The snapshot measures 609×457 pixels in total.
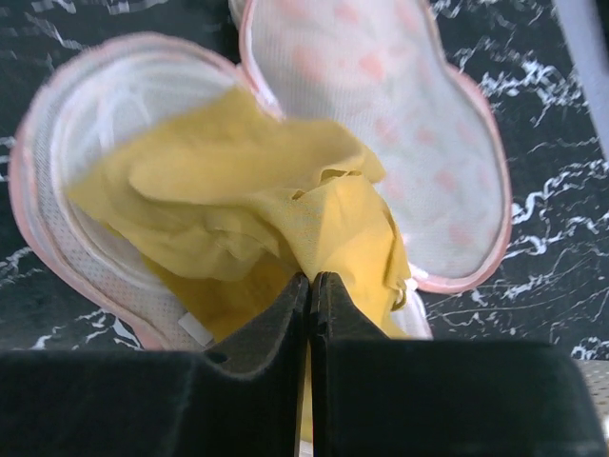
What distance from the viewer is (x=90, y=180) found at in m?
0.234

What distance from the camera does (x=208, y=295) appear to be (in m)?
0.238

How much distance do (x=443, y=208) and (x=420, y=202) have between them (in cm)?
2.9

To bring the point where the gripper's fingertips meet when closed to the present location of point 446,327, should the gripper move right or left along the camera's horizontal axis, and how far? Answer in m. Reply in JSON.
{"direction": "right", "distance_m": 0.121}

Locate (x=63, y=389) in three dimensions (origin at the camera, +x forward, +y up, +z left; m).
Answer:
(0.032, -0.012, 0.018)

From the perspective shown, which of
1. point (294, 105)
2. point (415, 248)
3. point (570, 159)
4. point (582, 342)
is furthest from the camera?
point (570, 159)

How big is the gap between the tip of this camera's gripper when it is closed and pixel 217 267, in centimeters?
7.5

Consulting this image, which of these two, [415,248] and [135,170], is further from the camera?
[415,248]

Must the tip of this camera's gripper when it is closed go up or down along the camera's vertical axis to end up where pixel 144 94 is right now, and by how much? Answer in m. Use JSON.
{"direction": "up", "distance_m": 0.102}

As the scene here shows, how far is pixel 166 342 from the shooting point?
0.252 metres

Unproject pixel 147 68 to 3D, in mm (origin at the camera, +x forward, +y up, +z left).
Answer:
(264, 100, 97)

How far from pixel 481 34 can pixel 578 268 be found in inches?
11.04

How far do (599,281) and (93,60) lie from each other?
0.529 meters

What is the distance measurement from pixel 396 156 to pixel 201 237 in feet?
0.646

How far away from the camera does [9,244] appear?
24.4 cm

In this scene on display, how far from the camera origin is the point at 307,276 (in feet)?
0.489

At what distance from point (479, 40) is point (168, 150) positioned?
0.370 meters

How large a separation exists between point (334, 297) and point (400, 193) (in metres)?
0.252

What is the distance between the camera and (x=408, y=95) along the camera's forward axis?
344 millimetres

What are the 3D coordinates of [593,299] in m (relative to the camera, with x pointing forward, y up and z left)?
(0.438, -0.080, -0.325)

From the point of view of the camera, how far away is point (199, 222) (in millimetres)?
204

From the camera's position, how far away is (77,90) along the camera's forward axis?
0.795ft

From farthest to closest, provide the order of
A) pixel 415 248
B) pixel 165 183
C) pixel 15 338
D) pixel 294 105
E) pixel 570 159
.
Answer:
pixel 570 159 > pixel 415 248 > pixel 294 105 > pixel 15 338 > pixel 165 183

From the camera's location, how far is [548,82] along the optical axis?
0.475 metres

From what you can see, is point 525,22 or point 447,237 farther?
point 525,22

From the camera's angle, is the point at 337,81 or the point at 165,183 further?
the point at 337,81

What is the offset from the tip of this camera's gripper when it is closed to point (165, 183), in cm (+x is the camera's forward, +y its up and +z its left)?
(6.6, 4.2, 7.3)
